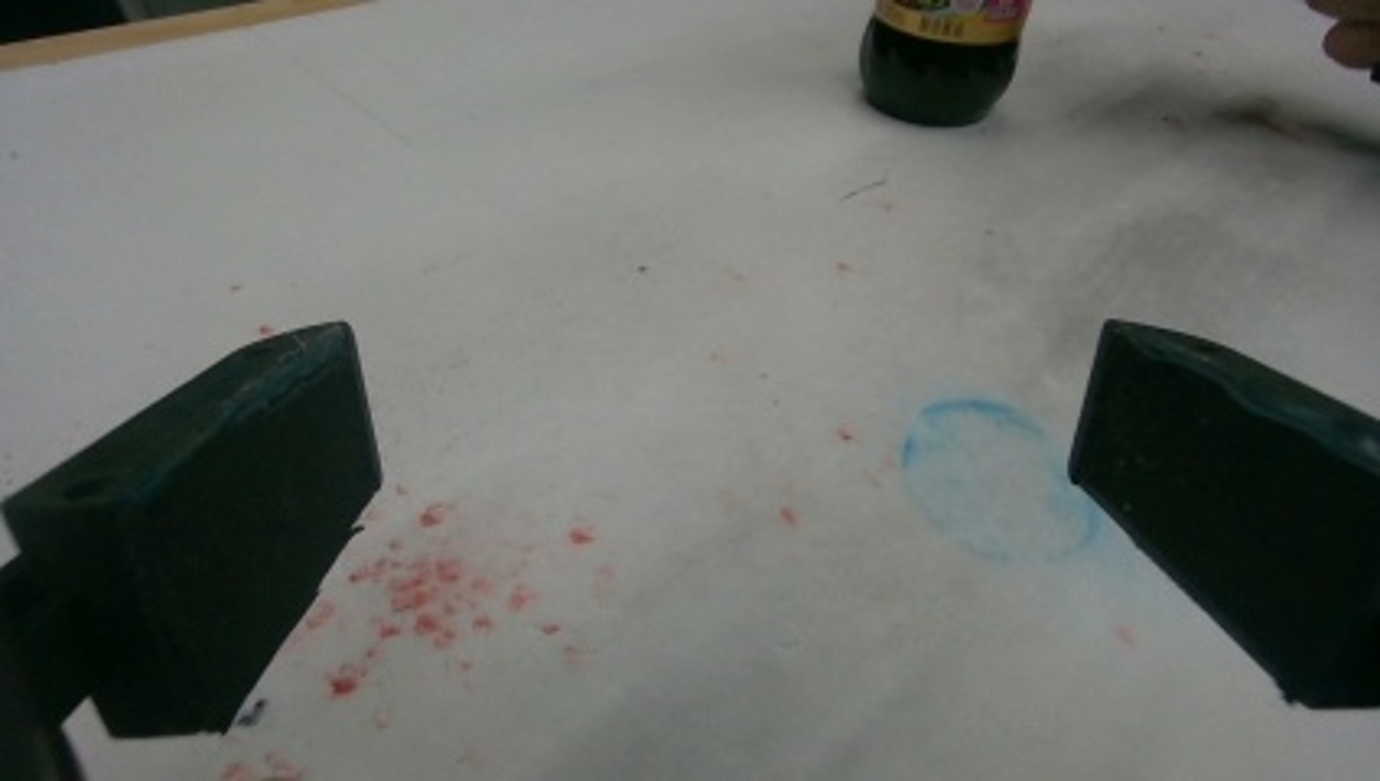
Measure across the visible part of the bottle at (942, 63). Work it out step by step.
Real span ~ 6.1 cm
Opposite edges: (860, 63), (1013, 63)
Span in pixels = 1013 - 860 = 153 px
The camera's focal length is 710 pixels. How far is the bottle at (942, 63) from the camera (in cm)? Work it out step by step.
Depth = focal length * real span / span in pixels = 710 * 6.1 / 153 = 28.3 cm
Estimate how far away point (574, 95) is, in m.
0.306
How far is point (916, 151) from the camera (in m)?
0.286
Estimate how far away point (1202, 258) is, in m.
0.241
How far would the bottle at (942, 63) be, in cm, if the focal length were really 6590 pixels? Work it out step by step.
Depth = focal length * real span / span in pixels = 6590 * 6.1 / 153 = 262.7 cm
